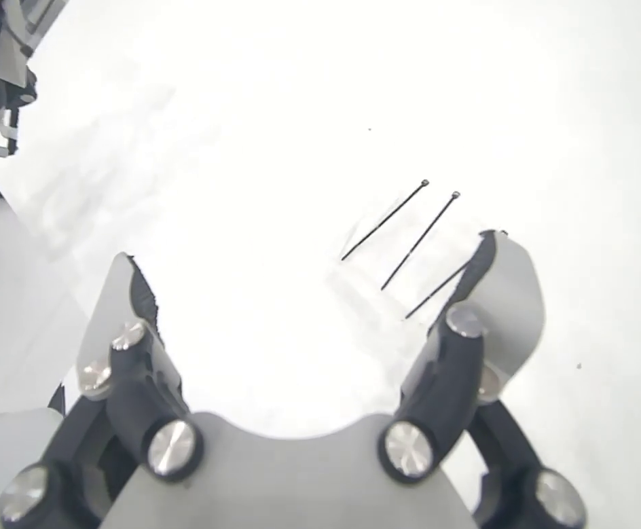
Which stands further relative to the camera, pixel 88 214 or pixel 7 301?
pixel 7 301

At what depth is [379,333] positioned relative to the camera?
0.269 meters

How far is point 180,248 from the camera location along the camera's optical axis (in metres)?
0.332

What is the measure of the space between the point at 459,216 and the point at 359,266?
0.092 m

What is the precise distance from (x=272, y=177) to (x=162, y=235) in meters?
0.148

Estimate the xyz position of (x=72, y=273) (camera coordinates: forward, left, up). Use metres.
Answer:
(0.371, 0.318, -0.010)

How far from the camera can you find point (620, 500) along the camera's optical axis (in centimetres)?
21.8

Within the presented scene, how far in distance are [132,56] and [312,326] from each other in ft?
1.434

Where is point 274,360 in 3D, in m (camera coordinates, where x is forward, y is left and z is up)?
(0.291, 0.042, -0.088)

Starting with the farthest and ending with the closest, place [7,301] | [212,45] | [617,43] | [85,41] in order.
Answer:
[7,301], [85,41], [212,45], [617,43]

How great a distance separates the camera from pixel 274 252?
0.302 meters

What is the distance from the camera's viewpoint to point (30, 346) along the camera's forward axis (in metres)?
1.473

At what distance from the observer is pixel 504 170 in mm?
251

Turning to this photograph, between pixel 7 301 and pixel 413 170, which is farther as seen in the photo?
pixel 7 301

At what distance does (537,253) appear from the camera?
0.800 ft

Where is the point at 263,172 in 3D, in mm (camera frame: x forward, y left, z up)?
(313, 59, 99)

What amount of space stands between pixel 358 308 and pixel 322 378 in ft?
0.227

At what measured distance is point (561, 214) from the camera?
240mm

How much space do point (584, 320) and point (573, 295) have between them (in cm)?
1.8

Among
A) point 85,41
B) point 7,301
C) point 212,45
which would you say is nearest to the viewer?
point 212,45

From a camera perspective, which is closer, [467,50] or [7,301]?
[467,50]

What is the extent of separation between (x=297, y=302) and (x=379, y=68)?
0.238m

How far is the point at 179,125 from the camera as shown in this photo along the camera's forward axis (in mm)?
349
